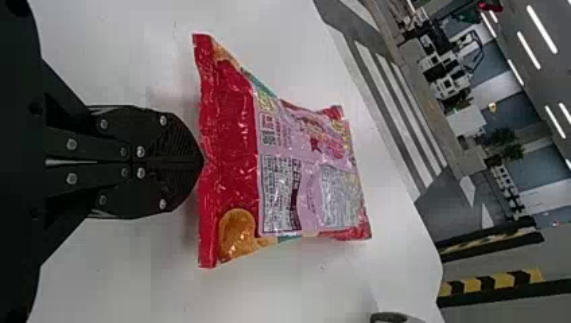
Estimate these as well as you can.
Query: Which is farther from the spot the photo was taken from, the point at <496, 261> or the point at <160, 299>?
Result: The point at <496, 261>.
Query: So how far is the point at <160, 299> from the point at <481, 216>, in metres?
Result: Roughly 7.50 m.
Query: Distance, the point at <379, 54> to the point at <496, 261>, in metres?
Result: Roughly 3.87 m.
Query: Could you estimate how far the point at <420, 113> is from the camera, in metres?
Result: Roughly 5.74 m.
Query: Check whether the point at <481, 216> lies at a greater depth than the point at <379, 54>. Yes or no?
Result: Yes.
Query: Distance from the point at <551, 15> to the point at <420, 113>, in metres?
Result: Roughly 3.20 m.
